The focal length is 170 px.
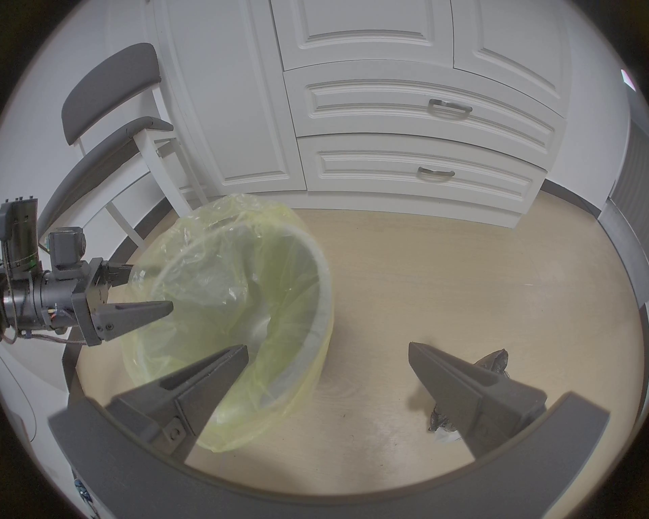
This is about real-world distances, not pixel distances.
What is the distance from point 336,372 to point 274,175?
1.954ft

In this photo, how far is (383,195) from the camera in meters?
0.532

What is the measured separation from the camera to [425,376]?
0.235ft

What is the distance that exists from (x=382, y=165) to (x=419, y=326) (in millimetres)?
428

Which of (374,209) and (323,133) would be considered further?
(374,209)

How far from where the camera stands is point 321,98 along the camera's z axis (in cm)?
33.8

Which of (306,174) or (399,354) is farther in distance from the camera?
(306,174)

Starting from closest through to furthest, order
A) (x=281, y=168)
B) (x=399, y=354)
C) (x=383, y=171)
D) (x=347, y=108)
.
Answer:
(x=399, y=354)
(x=347, y=108)
(x=383, y=171)
(x=281, y=168)

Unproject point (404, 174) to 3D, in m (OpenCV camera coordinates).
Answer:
(0.233, -0.249, 0.454)

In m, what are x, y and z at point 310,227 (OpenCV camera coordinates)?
(-0.047, -0.107, 0.579)

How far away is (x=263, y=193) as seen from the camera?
62.4cm

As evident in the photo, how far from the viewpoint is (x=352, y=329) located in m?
0.352

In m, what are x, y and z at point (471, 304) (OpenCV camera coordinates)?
(0.351, 0.106, 0.337)

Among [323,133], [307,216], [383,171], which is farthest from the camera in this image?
[307,216]

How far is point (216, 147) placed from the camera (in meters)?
0.485

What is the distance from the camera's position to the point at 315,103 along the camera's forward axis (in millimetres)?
350

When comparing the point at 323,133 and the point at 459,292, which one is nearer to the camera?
the point at 459,292

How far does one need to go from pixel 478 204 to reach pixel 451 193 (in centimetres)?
12.0

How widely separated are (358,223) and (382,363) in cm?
41.3

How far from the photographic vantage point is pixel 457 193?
44.4cm

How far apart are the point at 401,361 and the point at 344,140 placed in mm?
541

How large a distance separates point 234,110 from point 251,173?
0.714 ft

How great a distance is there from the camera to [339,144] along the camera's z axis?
430 millimetres
